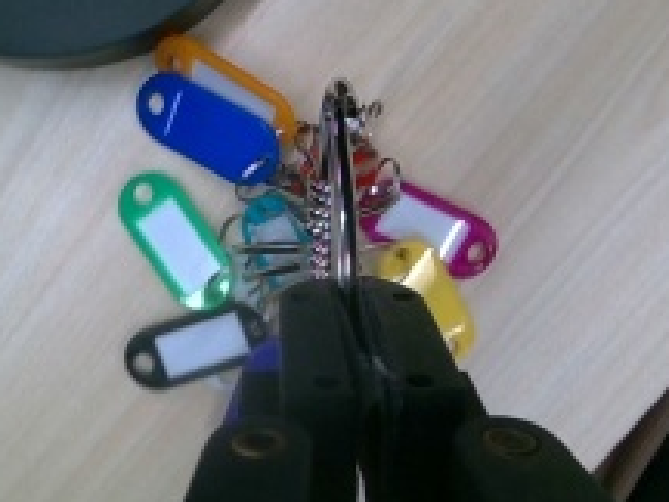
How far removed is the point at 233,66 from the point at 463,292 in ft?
0.343

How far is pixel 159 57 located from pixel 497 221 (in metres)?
0.120

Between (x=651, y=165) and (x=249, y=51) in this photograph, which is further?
(x=651, y=165)

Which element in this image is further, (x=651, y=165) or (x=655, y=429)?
(x=655, y=429)

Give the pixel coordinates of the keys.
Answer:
(428,295)

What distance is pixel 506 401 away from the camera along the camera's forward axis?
238mm

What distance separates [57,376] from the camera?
213 millimetres

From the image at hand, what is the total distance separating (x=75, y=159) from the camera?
0.205 metres

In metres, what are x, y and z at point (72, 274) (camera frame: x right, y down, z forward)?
(-0.084, 0.007, 0.210)

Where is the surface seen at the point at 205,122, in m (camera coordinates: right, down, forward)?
(-0.039, -0.038, 0.202)

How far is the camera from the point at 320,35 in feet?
0.696

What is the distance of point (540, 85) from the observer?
0.737ft

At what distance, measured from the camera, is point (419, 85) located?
219mm

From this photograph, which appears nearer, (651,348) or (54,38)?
(54,38)

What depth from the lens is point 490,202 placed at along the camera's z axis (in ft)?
0.746

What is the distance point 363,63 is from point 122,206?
8.8 centimetres

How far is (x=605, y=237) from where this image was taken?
0.771 ft

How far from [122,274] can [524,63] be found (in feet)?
0.477
